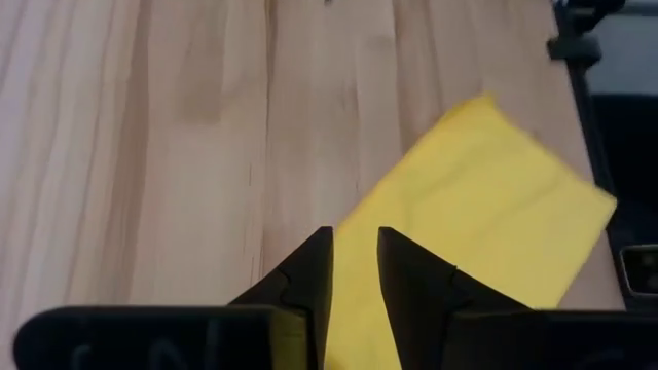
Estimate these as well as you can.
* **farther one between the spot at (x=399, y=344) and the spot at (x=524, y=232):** the spot at (x=524, y=232)
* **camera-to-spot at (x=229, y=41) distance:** 0.347 m
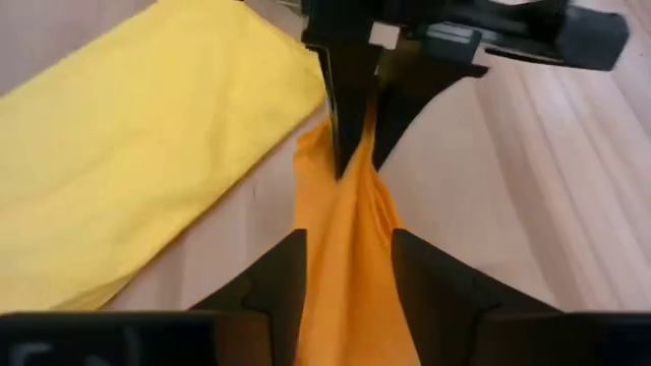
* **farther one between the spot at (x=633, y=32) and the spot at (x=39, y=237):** the spot at (x=633, y=32)
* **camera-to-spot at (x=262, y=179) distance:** 0.252 m
